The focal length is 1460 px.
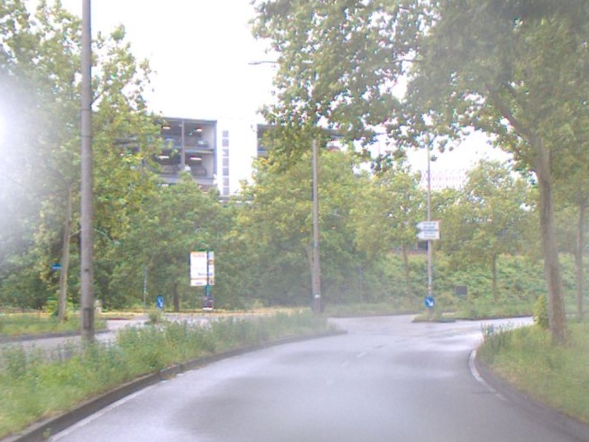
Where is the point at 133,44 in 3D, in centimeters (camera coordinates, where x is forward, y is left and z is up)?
(5744, 635, 661)

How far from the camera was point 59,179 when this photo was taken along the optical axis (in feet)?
190

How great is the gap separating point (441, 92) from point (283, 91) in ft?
18.3

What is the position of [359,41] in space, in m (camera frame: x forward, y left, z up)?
(35.68, -1.56, 4.15)

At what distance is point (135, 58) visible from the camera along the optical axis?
55533mm

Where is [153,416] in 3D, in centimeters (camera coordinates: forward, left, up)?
(1843, 179, -237)

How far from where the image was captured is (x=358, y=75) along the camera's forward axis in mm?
35959

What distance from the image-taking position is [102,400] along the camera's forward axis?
19464 millimetres

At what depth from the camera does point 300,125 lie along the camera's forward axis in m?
38.0

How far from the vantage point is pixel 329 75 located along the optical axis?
35.7m

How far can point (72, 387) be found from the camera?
18.8 meters

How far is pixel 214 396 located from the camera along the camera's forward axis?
2201cm

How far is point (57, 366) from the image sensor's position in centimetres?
2282

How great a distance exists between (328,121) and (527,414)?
19.4 metres
